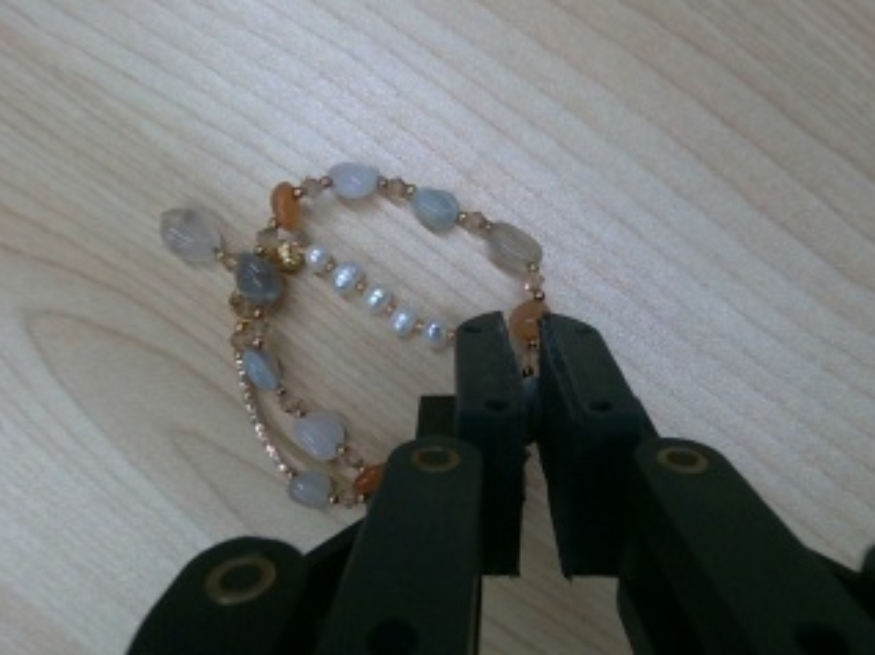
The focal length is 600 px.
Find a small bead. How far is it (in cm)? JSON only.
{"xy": [188, 232], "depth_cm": 12.2}
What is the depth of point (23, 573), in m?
0.123
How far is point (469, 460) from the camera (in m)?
0.071
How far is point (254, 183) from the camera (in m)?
0.122
